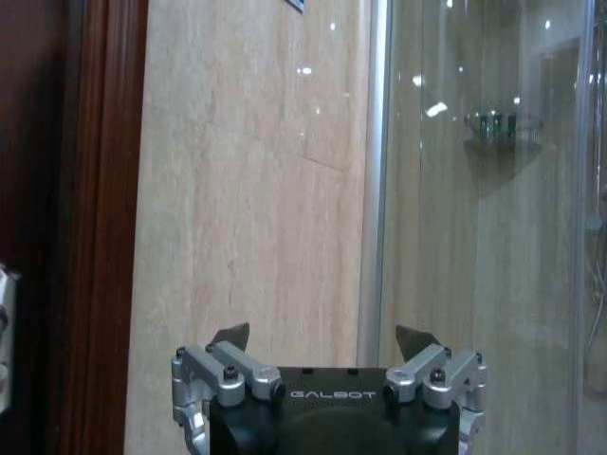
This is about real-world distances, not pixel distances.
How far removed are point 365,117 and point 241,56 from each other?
329 millimetres

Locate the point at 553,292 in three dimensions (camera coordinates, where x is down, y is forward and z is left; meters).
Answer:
(0.074, 0.492, -0.392)

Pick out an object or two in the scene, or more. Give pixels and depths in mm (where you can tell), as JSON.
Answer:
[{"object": "glass shower door", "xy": [473, 190]}, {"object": "tiled wall", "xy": [247, 190], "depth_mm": 502}]

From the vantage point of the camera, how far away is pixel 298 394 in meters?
0.122

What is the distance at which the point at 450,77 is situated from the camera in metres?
0.638

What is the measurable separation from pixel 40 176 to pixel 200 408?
15.39 inches

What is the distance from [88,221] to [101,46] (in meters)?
0.150

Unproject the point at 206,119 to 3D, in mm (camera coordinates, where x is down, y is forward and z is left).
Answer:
(-122, 453, 150)

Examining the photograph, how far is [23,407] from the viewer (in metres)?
0.381

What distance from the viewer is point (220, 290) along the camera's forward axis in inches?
18.58

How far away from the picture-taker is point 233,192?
486 millimetres

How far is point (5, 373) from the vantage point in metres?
0.365

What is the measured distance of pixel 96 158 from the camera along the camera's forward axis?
349 mm

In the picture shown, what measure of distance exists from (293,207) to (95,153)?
0.310 m

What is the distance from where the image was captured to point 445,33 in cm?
65.5

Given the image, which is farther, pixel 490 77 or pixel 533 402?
pixel 490 77

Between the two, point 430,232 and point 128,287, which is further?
point 430,232

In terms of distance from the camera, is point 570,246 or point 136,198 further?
point 570,246
